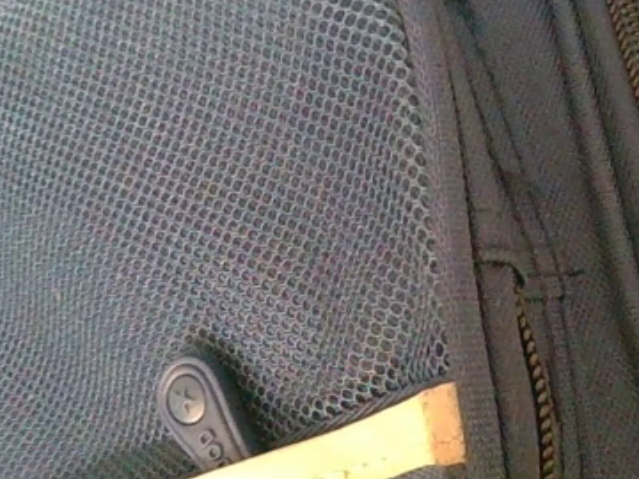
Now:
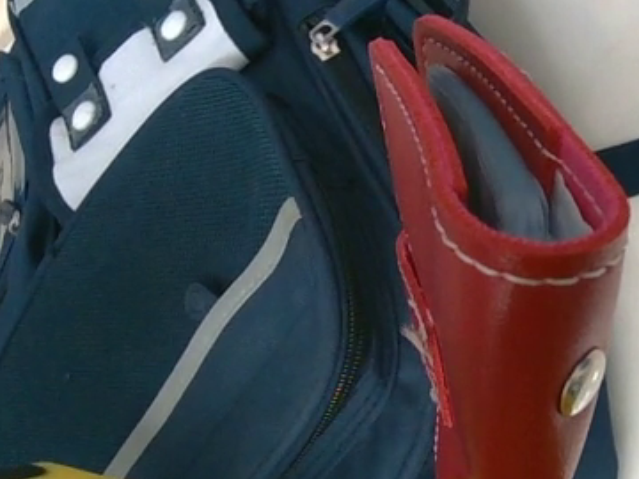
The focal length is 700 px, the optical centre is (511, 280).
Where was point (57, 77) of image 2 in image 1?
out of view
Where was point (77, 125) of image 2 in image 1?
out of view
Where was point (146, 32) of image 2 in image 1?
out of view
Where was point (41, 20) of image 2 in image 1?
out of view
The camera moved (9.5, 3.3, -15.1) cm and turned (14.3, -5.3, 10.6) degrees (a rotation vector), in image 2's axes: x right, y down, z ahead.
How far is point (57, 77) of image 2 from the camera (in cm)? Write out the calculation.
Match in image 1: out of view, so can't triangulate
Estimated depth ≈ 32.7 cm
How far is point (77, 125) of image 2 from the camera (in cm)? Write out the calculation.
Match in image 1: out of view, so can't triangulate
Estimated depth ≈ 31.1 cm
